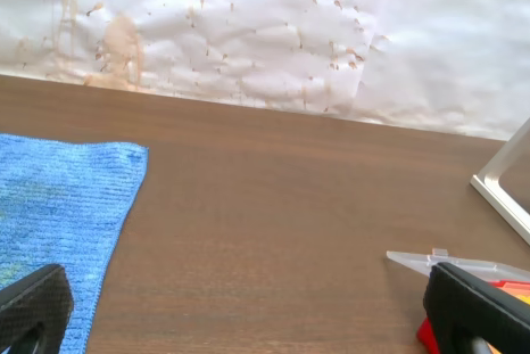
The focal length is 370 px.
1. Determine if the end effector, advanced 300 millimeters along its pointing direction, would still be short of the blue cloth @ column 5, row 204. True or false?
False
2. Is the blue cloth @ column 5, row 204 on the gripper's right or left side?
Left
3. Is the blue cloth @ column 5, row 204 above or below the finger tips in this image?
Above
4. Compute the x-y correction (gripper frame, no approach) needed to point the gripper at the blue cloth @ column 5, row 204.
229 millimeters left, 121 millimeters down
